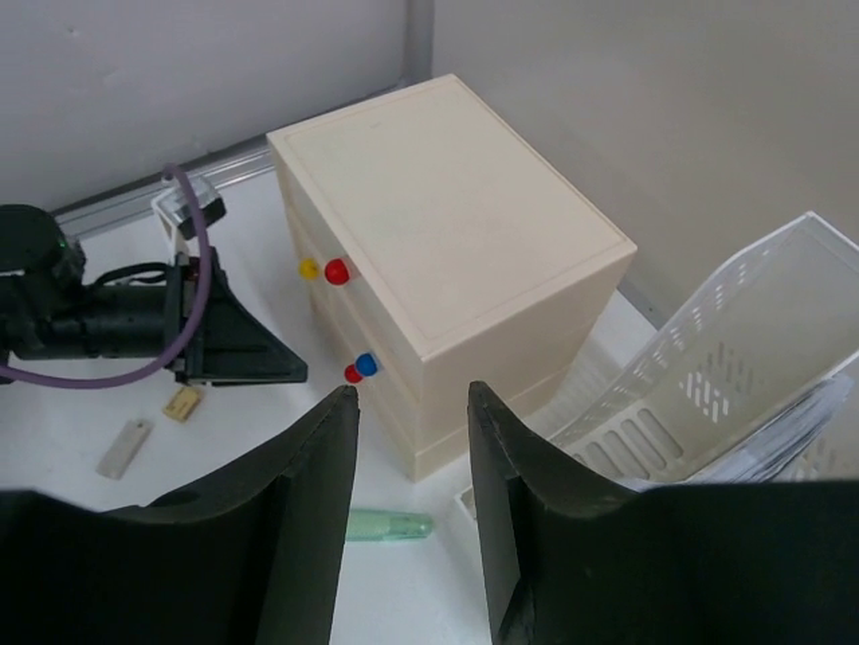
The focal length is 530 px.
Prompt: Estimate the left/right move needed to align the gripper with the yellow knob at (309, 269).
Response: 10.4 centimeters to the left

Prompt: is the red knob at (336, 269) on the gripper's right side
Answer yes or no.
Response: no

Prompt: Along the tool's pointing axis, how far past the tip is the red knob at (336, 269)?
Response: 19.1 centimeters

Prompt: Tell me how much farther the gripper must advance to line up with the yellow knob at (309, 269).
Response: 26.4 centimeters

